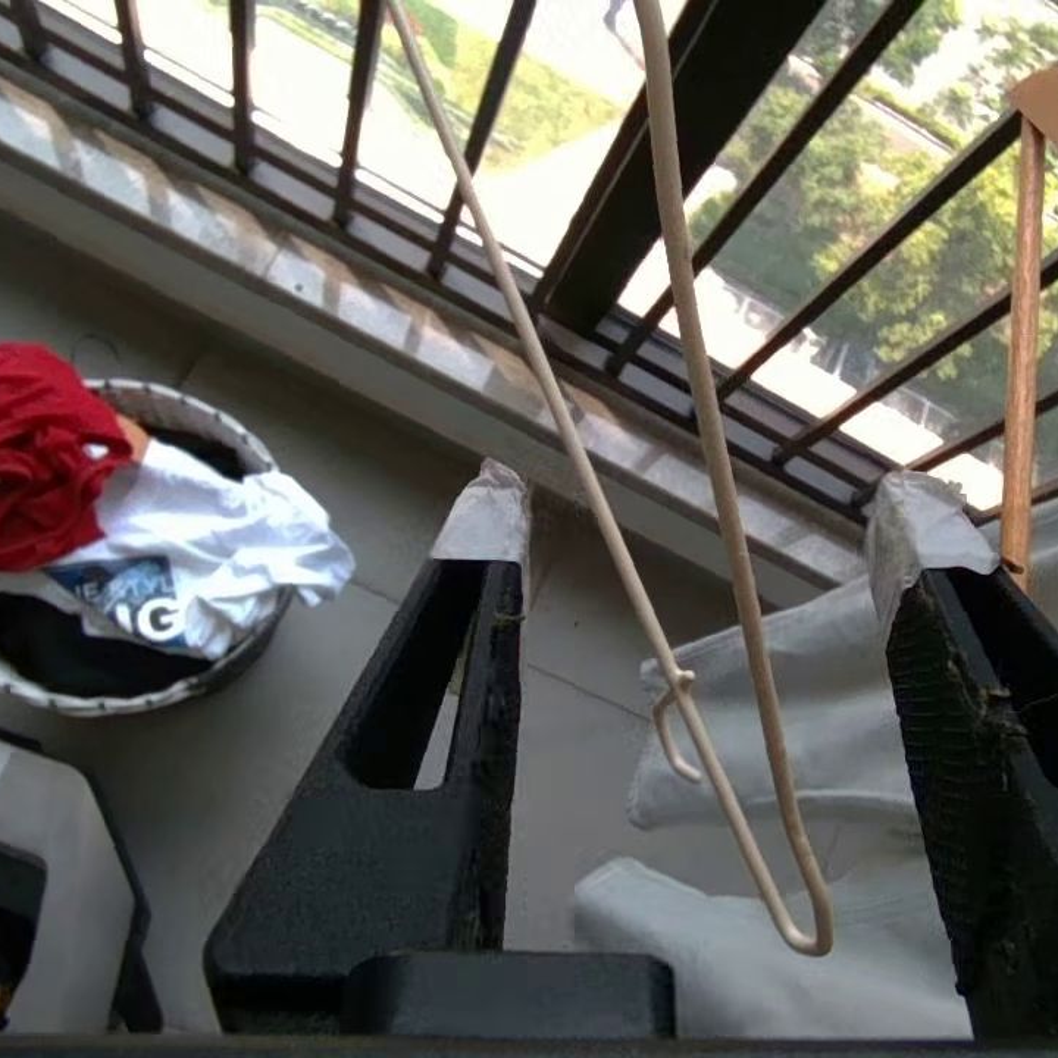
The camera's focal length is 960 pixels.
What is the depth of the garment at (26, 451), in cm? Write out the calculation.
Real size ≈ 22.3 cm
Edges: (1, 342), (52, 561)
Apparent size = √((52 - 1)² + (561 - 342)²) = 225 px
Distance from the camera = focal length × real size / apparent size = 960 × 22.3 / 225 = 95.1 cm
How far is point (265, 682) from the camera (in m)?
1.314
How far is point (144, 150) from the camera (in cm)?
115.5
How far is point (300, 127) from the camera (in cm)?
112.4
